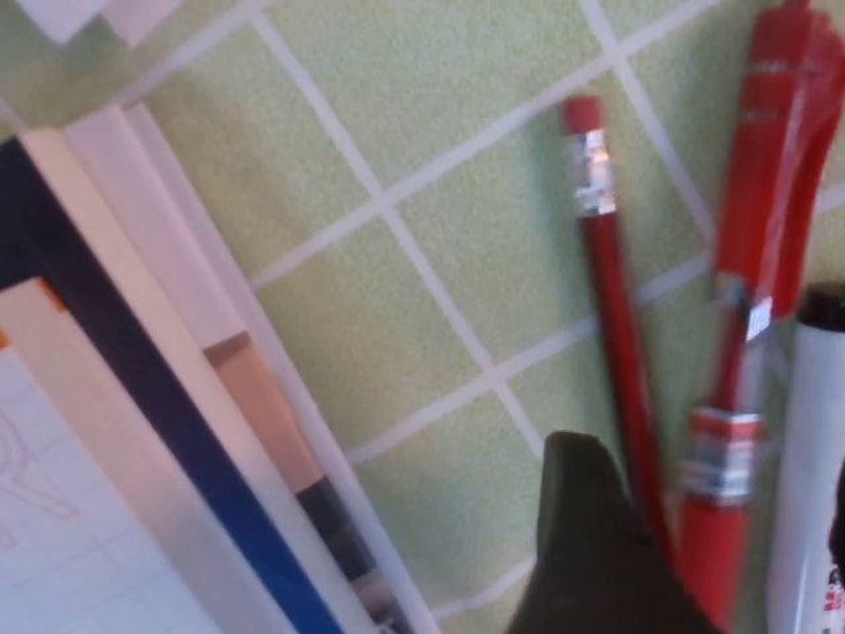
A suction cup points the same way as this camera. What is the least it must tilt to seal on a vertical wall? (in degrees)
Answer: about 74 degrees
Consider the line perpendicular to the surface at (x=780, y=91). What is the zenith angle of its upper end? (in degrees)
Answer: about 34 degrees
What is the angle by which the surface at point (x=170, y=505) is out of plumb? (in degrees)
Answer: about 18 degrees
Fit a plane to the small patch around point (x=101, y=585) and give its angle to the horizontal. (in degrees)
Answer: about 1 degree
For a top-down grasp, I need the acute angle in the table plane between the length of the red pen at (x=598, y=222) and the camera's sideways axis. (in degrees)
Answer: about 77 degrees
